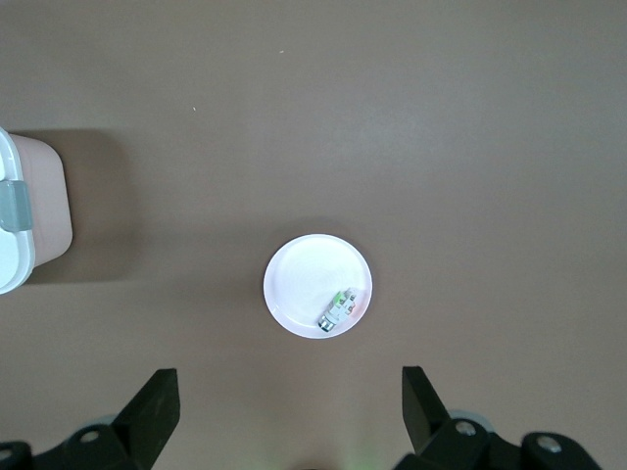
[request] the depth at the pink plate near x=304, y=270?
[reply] The distance between the camera and the pink plate near x=304, y=270 comes out to 65 cm.
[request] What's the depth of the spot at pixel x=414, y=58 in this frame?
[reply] Judging by eye, the spot at pixel x=414, y=58 is 60 cm from the camera.
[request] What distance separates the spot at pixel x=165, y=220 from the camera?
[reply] The photo places the spot at pixel x=165, y=220 at a depth of 64 cm.
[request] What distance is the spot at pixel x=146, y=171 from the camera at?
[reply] The camera is separated from the spot at pixel x=146, y=171 by 63 cm.
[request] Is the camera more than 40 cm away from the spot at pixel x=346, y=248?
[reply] Yes.
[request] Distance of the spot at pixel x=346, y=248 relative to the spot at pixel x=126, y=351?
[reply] The spot at pixel x=346, y=248 lies at a distance from the spot at pixel x=126, y=351 of about 44 cm.
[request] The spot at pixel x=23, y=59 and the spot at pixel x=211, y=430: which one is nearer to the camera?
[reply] Of the two, the spot at pixel x=23, y=59 and the spot at pixel x=211, y=430, the one nearest the camera is the spot at pixel x=23, y=59.
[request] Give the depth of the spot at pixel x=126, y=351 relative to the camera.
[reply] Looking through the camera, the spot at pixel x=126, y=351 is about 68 cm away.
